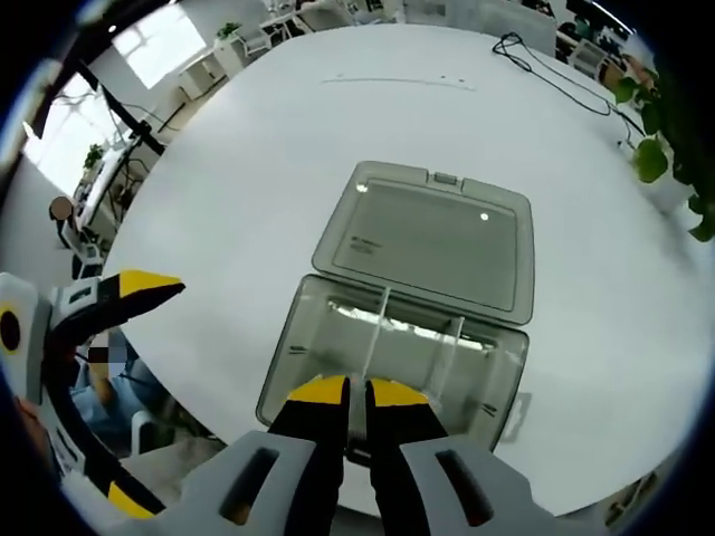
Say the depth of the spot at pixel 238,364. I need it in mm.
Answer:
~194 mm
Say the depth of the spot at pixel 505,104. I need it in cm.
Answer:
~24.6 cm
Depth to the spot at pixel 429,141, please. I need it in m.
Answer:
~0.238 m
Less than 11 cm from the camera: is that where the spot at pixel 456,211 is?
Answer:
no
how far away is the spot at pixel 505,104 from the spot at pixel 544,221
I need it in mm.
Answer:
~228 mm
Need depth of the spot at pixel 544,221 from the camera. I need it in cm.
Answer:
~18.2 cm
